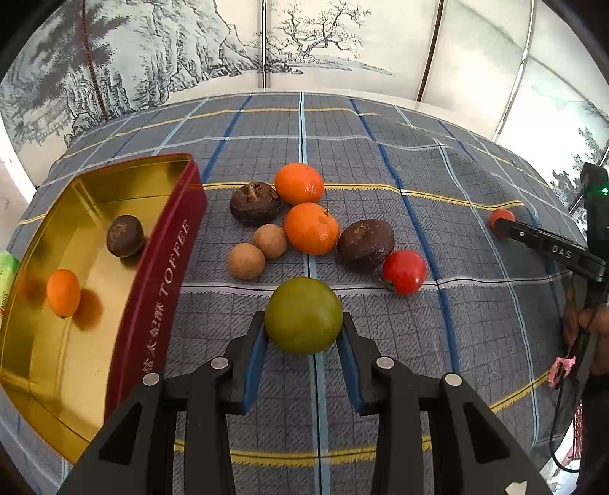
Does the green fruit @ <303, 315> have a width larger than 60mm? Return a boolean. False
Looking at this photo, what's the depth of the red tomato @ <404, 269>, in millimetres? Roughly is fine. 142
